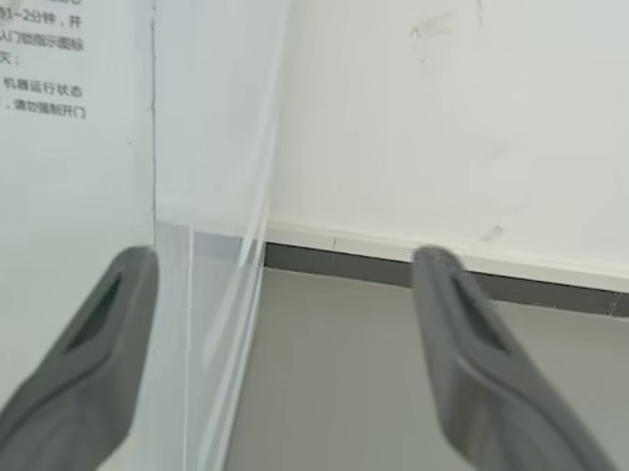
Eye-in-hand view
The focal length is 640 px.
pixel (158, 86) or pixel (324, 453) in front:
pixel (158, 86)
pixel (254, 458) depth from viewpoint:
670 millimeters
d(pixel (158, 86), pixel (418, 103)):
675 millimeters
pixel (418, 103) depth value:
830 millimeters
which nearer pixel (334, 279) or pixel (64, 83):
pixel (64, 83)
pixel (64, 83) to pixel (324, 453) dist:
578 millimeters
